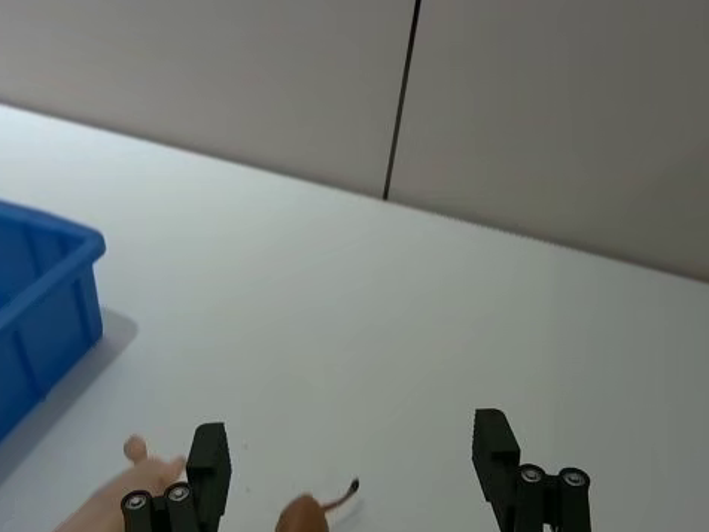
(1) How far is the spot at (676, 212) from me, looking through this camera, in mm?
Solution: The spot at (676, 212) sits about 475 millimeters away.
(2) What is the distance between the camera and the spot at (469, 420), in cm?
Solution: About 34.7 centimeters.
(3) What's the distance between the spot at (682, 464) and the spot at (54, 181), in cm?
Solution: About 51.7 centimeters apart.
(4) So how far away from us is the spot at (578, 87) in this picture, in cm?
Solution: Close to 44.9 centimeters.
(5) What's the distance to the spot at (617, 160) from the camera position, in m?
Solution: 0.468 meters.
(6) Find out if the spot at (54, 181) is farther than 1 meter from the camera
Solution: no
